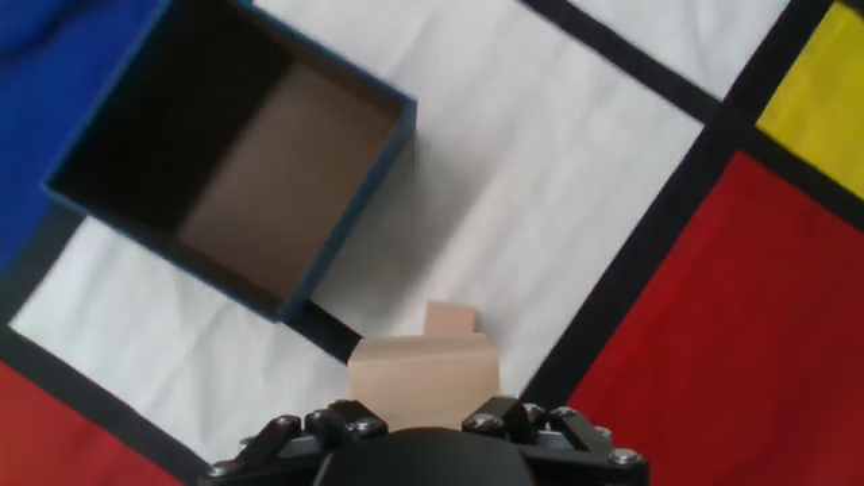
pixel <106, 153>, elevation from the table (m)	0.030
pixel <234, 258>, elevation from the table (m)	0.000
